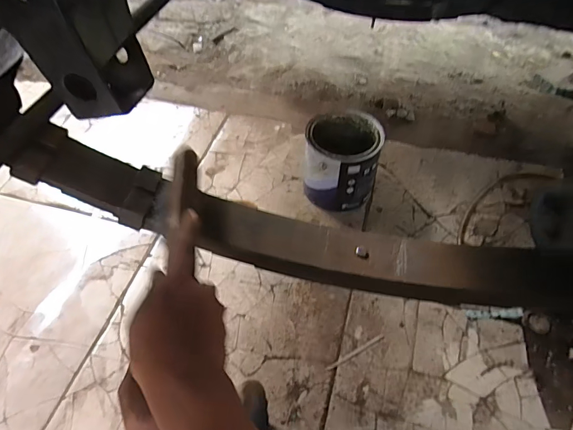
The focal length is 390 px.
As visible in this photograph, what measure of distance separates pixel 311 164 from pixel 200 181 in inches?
10.49

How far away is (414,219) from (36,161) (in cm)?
64.8

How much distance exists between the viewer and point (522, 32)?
1.173m

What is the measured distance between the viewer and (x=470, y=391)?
597 mm

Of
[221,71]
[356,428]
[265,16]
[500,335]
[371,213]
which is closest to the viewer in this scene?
[356,428]

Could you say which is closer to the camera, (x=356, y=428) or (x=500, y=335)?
(x=356, y=428)

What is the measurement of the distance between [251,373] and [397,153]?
21.96 inches

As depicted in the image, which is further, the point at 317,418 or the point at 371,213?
the point at 371,213

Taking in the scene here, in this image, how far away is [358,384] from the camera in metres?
0.609

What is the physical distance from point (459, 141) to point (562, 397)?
54.2 centimetres

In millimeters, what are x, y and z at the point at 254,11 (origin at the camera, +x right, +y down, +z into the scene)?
(-98, -629, 1208)

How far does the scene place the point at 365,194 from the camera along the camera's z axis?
0.792 meters

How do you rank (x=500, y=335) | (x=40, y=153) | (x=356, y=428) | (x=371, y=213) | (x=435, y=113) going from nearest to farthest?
(x=40, y=153)
(x=356, y=428)
(x=500, y=335)
(x=371, y=213)
(x=435, y=113)

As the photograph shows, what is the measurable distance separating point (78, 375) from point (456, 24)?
1328 millimetres

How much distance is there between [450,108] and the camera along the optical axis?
0.954m

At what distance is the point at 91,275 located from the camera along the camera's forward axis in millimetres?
726

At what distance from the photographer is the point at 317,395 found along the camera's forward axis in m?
0.599

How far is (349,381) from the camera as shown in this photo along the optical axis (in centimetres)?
61.1

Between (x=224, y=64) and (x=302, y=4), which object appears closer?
(x=224, y=64)

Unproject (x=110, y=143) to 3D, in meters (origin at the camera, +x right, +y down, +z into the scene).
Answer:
(-0.408, -0.165, 0.904)

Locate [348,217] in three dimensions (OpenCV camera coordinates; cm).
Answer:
(12.6, 0.5, 79.4)

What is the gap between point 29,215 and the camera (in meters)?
0.809

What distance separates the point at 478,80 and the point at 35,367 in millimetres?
1139
